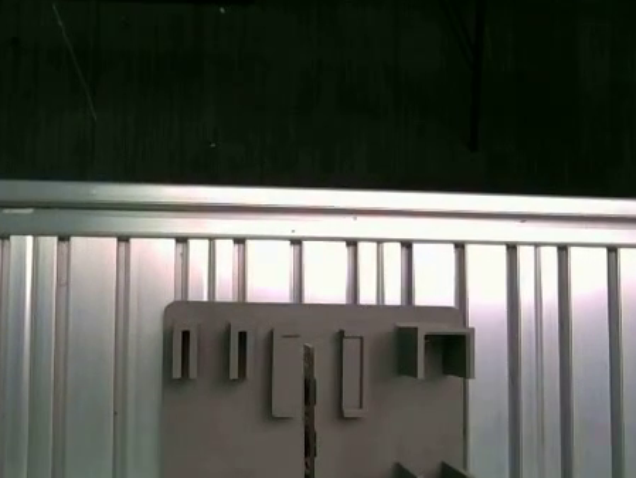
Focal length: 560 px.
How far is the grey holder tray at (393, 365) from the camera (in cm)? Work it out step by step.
Physical size ≈ 20.8 cm
Edge pixels: (161, 440), (463, 443)
Size in pixels = √((463 - 161)² + (443 - 440)²) = 302 px
Depth = focal length × physical size / size in pixels = 560 × 20.8 / 302 = 38.6 cm
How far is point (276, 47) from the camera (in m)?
1.218
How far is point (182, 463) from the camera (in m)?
0.371
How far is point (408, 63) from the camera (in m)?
1.244
